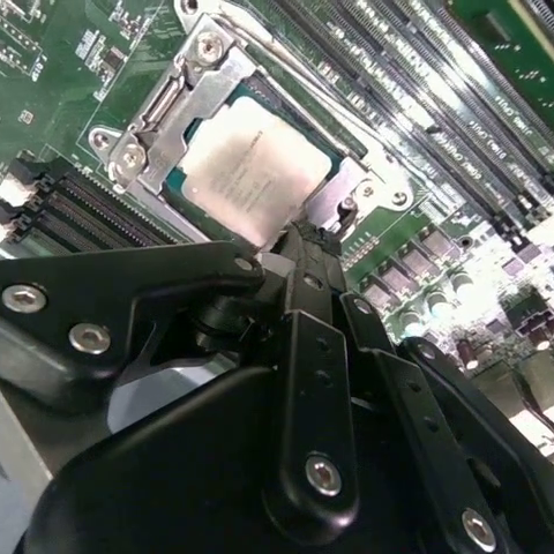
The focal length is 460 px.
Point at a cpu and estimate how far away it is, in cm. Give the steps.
Pixel: (251, 173)
Edge pixels: (199, 133), (299, 208)
Size in pixels = √((299 − 199)² + (208 − 133)²) = 125 px
Real size ≈ 4.3 cm
Distance = focal length × real size / size in pixels = 460 × 4.3 / 125 = 15.8 cm
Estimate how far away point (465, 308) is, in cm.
18.9
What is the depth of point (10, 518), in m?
0.129
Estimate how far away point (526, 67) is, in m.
0.123
